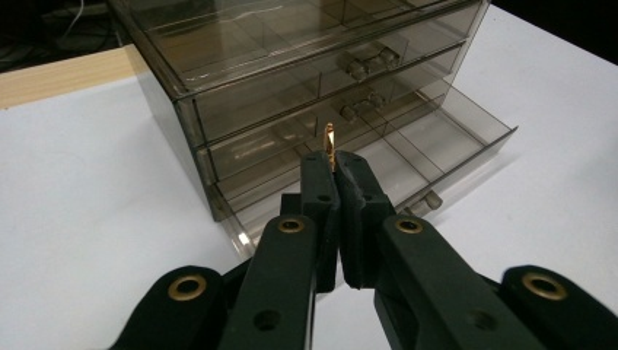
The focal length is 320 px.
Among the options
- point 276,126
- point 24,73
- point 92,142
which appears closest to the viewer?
point 276,126

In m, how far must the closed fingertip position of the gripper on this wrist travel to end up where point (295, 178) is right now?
0.120

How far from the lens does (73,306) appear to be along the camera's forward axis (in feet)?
0.582

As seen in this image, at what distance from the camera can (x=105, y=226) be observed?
8.24 inches

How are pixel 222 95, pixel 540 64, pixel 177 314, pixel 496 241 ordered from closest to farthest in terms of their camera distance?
pixel 177 314, pixel 222 95, pixel 496 241, pixel 540 64

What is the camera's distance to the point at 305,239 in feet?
0.230

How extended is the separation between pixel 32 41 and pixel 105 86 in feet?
5.186

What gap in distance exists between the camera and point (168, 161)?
9.72 inches

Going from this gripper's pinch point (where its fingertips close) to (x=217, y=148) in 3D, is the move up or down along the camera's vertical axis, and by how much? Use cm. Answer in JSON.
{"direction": "up", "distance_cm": 2.1}

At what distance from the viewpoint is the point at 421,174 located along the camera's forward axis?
24.6 centimetres

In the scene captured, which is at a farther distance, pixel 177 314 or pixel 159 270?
pixel 159 270

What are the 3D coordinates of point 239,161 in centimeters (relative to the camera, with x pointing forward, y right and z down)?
(18.4, -3.9, -0.8)

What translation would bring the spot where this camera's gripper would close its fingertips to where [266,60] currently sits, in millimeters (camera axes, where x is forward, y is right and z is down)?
(42, -31, -63)

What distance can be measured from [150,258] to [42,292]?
0.195 feet

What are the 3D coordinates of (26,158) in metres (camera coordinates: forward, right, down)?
(0.242, -0.217, -0.012)

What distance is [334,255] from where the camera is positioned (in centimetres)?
8.5

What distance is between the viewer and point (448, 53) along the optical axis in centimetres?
23.9

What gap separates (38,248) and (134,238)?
0.058 m

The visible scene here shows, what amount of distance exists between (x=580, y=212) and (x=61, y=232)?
36.8cm

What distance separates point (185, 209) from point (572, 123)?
1.172ft

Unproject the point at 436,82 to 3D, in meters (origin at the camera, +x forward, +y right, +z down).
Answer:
(0.271, 0.111, -0.079)

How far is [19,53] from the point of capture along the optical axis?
56.75 inches

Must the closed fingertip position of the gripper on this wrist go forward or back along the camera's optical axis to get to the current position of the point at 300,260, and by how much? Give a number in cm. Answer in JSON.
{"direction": "back", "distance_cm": 4.9}

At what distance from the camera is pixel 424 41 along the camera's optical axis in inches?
8.26

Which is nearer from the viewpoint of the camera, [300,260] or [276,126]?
[300,260]

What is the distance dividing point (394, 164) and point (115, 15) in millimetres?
209

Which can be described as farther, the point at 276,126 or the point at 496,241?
the point at 496,241
